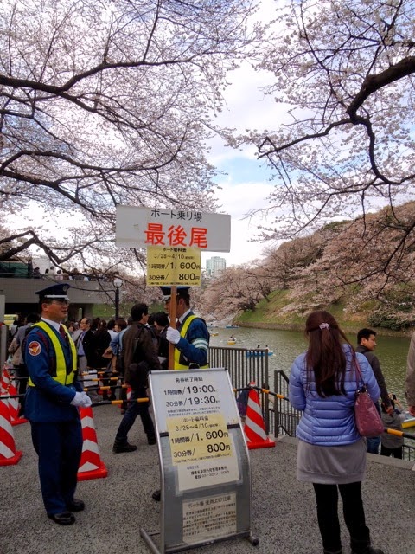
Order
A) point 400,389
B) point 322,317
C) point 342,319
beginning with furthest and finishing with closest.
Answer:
point 342,319 → point 400,389 → point 322,317

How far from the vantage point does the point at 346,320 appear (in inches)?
941

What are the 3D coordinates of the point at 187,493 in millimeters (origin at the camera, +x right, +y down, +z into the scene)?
(-146, 1557, 3072)

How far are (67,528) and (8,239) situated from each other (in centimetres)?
1230

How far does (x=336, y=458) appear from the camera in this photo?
111 inches

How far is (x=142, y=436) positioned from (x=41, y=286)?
106 ft

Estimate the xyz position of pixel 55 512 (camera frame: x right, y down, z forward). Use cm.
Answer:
(-128, 199, 361)

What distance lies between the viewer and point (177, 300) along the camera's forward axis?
4242mm

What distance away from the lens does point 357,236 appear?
40.8ft

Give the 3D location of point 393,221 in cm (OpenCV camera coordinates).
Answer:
(536, -160, 1228)

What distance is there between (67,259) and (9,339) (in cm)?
353

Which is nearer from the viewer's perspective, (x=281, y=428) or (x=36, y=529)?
(x=36, y=529)

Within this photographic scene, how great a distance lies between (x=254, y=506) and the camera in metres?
3.95

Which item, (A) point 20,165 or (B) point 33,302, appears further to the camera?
(B) point 33,302

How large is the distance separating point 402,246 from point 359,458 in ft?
28.0

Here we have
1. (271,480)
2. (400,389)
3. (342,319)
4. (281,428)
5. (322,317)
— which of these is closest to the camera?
(322,317)

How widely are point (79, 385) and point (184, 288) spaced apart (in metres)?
1.36

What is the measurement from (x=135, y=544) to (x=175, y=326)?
177 cm

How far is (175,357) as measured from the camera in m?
4.22

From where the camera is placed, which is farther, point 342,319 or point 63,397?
point 342,319

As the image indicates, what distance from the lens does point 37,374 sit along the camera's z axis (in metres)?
3.45

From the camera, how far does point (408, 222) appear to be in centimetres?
1296

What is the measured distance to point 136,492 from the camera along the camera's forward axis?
4.36m
